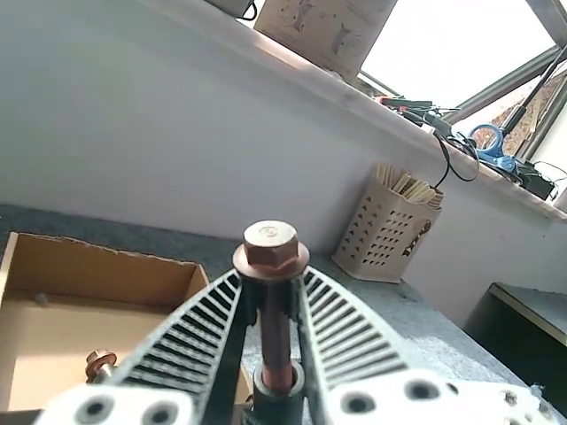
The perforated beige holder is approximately 11.6 centimeters in width.
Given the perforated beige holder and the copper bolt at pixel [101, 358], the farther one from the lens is the perforated beige holder.
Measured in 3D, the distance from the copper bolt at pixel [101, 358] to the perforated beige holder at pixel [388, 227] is 44.4 centimeters.
